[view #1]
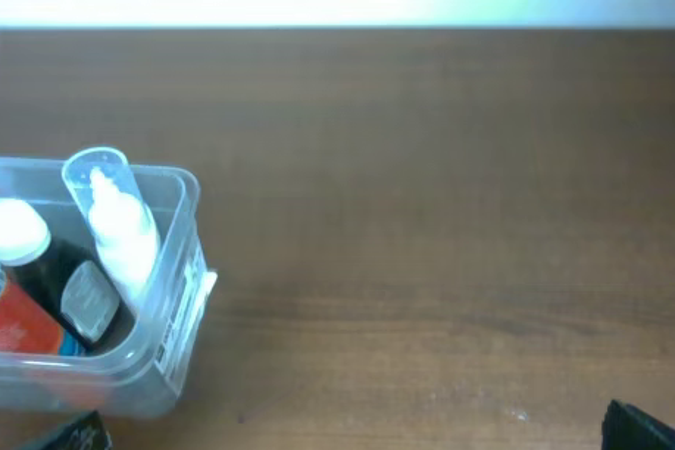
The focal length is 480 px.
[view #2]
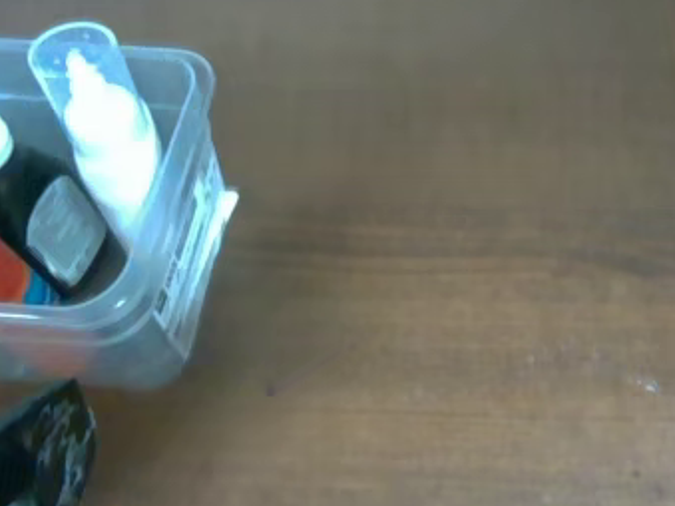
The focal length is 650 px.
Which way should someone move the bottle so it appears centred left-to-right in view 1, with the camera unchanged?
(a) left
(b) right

(b)

